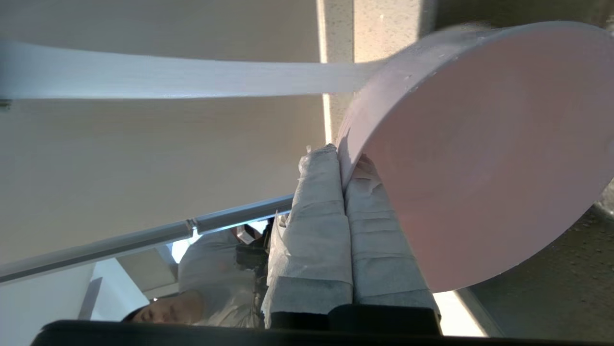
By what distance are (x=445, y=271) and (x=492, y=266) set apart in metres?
0.027

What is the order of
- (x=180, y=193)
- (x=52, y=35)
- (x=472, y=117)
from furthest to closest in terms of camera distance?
(x=180, y=193), (x=52, y=35), (x=472, y=117)

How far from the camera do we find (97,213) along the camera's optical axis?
51.4 cm

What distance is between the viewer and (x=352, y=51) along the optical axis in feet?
1.366

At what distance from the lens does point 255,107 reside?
19.21 inches

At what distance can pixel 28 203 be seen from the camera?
474mm

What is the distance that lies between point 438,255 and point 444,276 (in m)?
0.013

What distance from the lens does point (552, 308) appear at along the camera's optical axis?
292 mm

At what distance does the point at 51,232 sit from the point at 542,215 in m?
0.661

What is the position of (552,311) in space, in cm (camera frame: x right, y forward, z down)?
(23.1, 29.0, 13.0)

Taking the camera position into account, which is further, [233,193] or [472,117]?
[233,193]

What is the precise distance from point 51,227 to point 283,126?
1.379 ft

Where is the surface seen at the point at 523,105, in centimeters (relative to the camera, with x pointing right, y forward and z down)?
(11.5, 16.5, -3.6)

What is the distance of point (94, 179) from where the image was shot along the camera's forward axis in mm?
482

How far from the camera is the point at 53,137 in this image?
1.428 ft

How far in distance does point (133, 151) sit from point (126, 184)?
64mm

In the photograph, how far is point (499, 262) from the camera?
187 mm

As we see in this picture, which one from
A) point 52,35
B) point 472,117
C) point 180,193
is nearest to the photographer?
point 472,117

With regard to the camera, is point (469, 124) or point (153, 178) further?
point (153, 178)

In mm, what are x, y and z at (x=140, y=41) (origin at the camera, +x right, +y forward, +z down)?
(-219, 398, -171)

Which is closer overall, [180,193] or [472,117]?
[472,117]

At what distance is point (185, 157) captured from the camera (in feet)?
1.648

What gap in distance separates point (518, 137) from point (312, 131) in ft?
1.230
